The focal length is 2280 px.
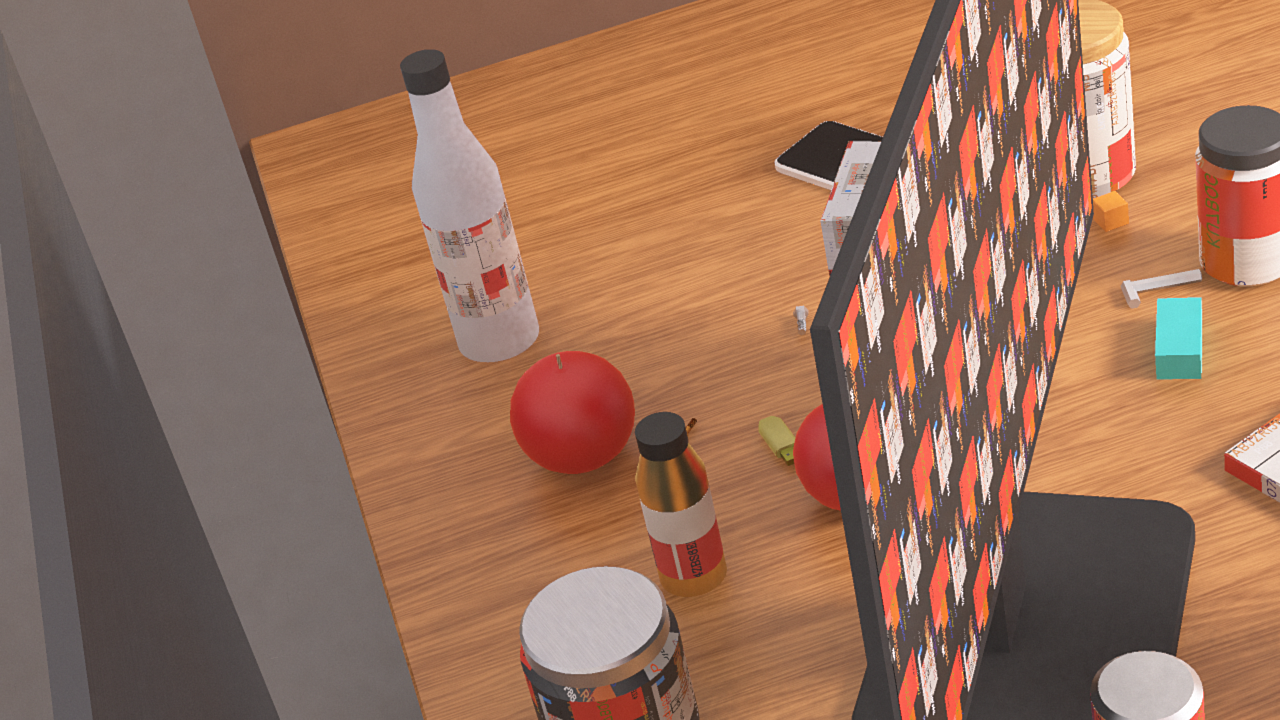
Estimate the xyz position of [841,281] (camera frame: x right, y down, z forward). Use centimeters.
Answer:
(7.8, -3.0, 87.8)

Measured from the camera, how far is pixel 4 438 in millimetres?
2965

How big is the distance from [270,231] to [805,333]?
1.981ft

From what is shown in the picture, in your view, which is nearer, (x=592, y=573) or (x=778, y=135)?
(x=592, y=573)

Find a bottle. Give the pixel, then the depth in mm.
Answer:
[466, 221], 1542 mm

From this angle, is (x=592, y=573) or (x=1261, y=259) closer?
(x=592, y=573)

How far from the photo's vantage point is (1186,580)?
1.31m

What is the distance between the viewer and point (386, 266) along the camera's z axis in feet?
5.69

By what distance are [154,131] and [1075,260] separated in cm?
238.9

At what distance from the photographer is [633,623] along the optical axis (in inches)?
48.93

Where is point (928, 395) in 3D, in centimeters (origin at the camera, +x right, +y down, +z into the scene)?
(12.9, 1.6, 101.9)

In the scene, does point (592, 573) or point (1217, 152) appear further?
point (1217, 152)

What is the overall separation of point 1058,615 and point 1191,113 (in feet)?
1.77

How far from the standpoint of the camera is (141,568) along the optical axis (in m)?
1.59

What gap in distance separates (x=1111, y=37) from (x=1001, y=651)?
1.592ft

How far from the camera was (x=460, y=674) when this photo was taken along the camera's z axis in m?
1.38

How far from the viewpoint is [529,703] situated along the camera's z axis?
1.34 metres

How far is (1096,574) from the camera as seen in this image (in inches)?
52.34

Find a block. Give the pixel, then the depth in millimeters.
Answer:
(1179, 338), 1467 millimeters
